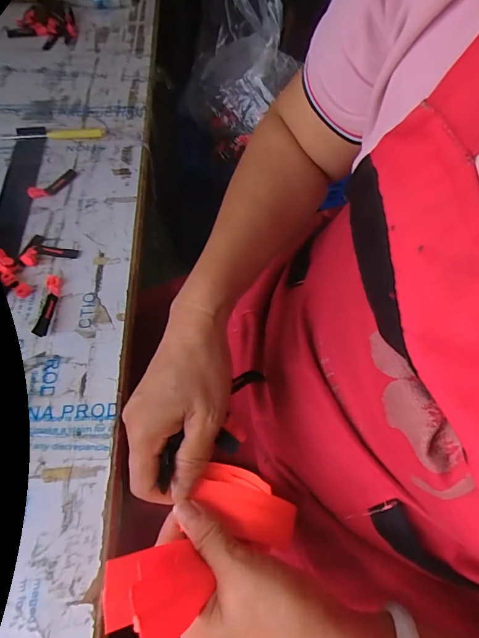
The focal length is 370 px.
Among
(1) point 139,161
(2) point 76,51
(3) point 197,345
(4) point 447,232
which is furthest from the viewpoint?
(2) point 76,51

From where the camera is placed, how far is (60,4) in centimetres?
65.6

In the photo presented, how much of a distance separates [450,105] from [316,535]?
31.6 centimetres

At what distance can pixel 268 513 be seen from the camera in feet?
0.855

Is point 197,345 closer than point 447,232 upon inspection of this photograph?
No

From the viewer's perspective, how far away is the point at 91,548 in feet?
0.914

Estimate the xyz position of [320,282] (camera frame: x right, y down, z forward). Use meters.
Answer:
(0.069, -0.031, 0.316)

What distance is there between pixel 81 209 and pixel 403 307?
0.407 meters

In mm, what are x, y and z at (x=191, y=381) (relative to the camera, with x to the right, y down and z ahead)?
(-31, 41, 242)

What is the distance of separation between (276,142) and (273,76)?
458 millimetres

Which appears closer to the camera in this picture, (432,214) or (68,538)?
(432,214)

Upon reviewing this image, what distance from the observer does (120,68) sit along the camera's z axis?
59.5 centimetres

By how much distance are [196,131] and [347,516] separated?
0.740 m

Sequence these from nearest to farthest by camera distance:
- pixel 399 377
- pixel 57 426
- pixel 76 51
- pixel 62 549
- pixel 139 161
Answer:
pixel 399 377 < pixel 62 549 < pixel 57 426 < pixel 139 161 < pixel 76 51

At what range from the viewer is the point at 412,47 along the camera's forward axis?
16.8 cm

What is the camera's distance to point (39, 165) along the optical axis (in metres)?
0.482

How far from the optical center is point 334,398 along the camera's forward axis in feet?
0.919

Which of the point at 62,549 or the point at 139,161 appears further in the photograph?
the point at 139,161

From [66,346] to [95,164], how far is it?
0.264 m

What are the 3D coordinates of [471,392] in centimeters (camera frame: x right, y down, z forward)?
(9.8, 3.1, 15.7)

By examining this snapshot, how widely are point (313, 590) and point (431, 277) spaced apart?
193 millimetres

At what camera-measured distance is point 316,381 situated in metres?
0.285

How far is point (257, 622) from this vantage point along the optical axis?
0.665 ft
